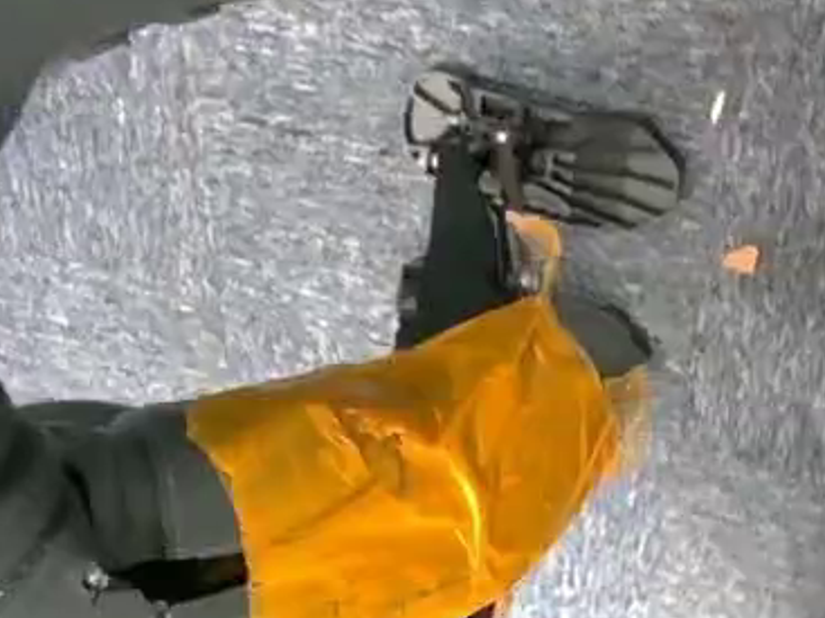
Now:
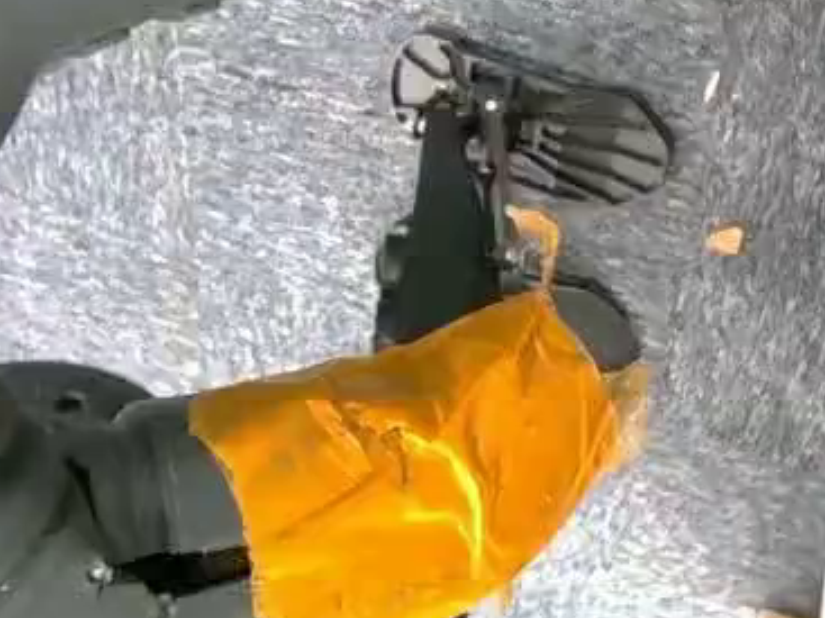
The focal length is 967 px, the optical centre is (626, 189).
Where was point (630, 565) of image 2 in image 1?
[666, 594]
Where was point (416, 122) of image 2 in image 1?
[430, 158]
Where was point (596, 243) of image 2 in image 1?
[614, 269]
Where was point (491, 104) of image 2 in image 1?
[501, 135]
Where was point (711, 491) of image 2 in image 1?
[742, 514]
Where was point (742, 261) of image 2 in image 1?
[759, 280]
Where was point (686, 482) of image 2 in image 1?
[717, 506]
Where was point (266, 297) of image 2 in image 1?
[292, 341]
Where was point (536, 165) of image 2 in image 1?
[549, 194]
